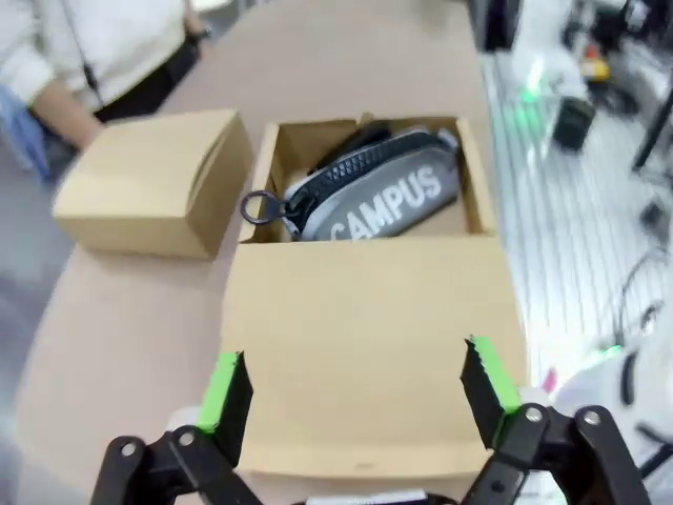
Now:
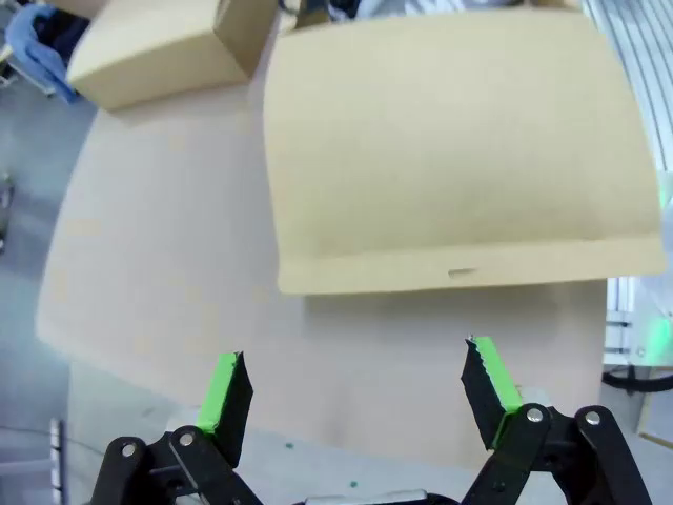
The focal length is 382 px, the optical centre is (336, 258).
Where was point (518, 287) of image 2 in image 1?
hidden
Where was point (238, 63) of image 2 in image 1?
[202, 246]
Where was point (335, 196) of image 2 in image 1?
[270, 400]
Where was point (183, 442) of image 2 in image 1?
on the gripper
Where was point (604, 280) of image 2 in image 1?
hidden
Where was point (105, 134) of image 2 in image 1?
[80, 270]
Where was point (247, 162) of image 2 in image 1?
[203, 337]
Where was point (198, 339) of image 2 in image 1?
hidden
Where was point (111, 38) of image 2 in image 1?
[95, 188]
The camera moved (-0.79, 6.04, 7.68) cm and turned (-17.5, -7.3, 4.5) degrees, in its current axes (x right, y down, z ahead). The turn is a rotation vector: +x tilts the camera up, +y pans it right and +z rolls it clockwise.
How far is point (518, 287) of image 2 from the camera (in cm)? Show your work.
Same point in image 1: hidden, so can't triangulate
Depth by eye ≈ 25.5 cm
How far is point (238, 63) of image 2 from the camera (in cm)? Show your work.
Same point in image 1: (202, 246)
Lens distortion: too large to triangulate
Depth by eye ≈ 34.2 cm
